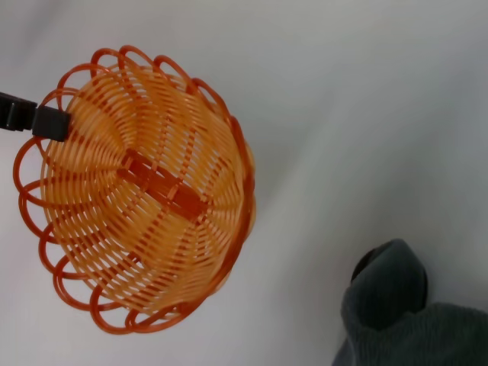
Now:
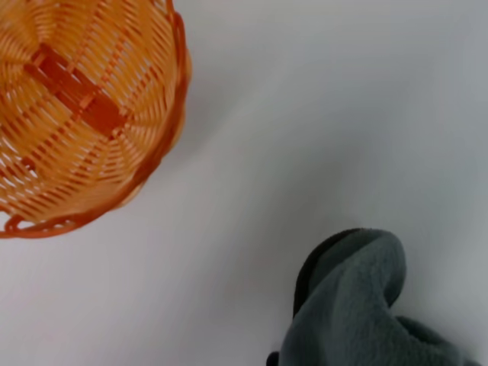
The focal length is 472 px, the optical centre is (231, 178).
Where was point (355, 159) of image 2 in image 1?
[408, 194]
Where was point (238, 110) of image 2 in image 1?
[296, 170]
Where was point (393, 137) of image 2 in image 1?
[439, 168]
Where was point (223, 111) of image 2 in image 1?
[284, 173]
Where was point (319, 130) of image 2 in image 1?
[371, 174]
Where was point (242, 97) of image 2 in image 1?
[297, 159]
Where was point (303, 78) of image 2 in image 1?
[347, 130]
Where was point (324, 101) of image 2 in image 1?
[370, 147]
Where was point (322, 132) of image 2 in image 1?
[373, 175]
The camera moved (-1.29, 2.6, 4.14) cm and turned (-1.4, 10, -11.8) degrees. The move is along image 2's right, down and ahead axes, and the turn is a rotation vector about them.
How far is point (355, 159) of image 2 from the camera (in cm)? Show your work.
In image 1: (408, 194)
Lens distortion: small
Corrected for the turn = (408, 194) rotated by (1.4, -10, 11.8) degrees = (314, 208)
Disparity in y = 208 - 159 = 49 px
Pixels from centre = 208 - 178 = 30 px
Depth = (focal length * move down - pixels from centre * move ahead) / disparity = (472 * 2.6 - 30 * 4.14) / 49 = (1227.2 - 124.2) / 49 = 1103 / 49 = 22.5 cm
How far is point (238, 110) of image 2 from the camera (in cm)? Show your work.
In image 1: (296, 170)
Lens distortion: small
Corrected for the turn = (296, 170) rotated by (1.4, -10, 11.8) degrees = (215, 164)
Disparity in y = 164 - 110 = 54 px
Pixels from centre = 164 - 178 = -14 px
Depth = (focal length * move down - pixels from centre * move ahead) / disparity = (472 * 2.6 - (-14) * 4.14) / 54 = (1227.2 - (-57.96)) / 54 = 1285.16 / 54 = 23.8 cm
